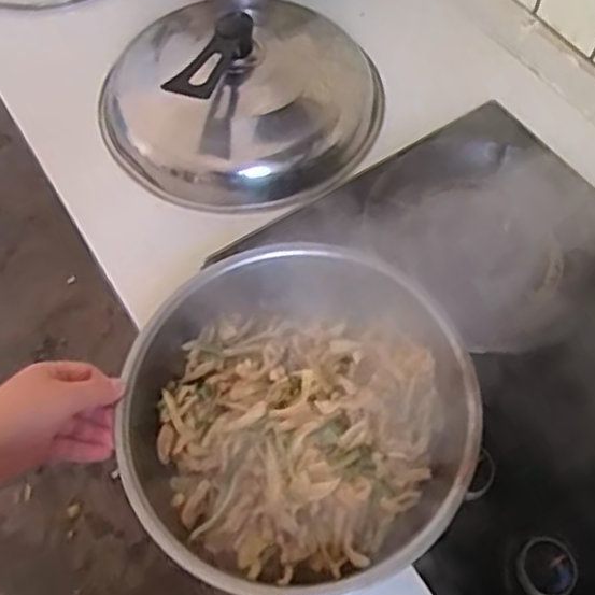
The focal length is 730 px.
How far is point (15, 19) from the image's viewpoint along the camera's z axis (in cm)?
94.5

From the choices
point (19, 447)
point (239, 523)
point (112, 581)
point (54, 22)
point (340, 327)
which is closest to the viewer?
point (19, 447)

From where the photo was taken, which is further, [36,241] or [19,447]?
[36,241]

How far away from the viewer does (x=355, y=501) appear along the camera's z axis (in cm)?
59.6

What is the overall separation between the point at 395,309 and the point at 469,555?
0.710 feet

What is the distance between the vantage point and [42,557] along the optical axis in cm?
132.5

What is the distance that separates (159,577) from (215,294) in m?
0.792

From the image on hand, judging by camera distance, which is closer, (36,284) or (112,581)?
(112,581)

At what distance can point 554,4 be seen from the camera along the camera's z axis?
2.660ft

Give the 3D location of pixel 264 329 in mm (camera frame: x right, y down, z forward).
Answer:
(-29, 27, 669)

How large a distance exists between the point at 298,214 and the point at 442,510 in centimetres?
33.1

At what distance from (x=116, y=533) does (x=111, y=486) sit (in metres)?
0.078

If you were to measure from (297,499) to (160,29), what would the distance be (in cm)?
57.4

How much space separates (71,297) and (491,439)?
1.063 metres

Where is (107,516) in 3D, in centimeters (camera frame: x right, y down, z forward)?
(-32.3, 36.8, 135.1)

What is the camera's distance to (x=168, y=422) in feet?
2.094

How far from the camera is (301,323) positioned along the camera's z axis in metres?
0.676

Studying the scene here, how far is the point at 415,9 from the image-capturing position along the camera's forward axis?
0.914 metres

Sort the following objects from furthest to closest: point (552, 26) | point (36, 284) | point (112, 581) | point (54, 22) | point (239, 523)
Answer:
point (36, 284) > point (112, 581) > point (54, 22) > point (552, 26) > point (239, 523)

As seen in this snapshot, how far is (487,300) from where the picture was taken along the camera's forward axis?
0.711 m

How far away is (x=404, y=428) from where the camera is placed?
625 mm

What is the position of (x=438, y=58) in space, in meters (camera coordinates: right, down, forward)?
(0.180, -0.304, 0.890)

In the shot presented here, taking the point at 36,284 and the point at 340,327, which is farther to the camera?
the point at 36,284
